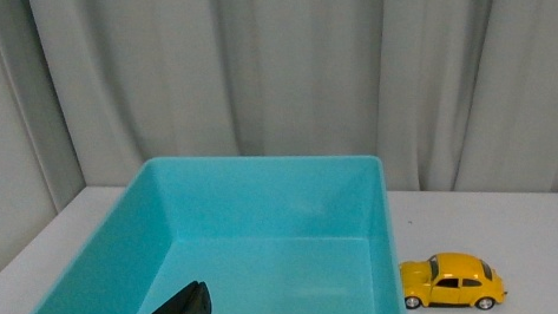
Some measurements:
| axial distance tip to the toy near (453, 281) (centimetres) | 25 |
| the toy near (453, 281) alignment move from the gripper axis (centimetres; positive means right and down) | [+9, +22] |
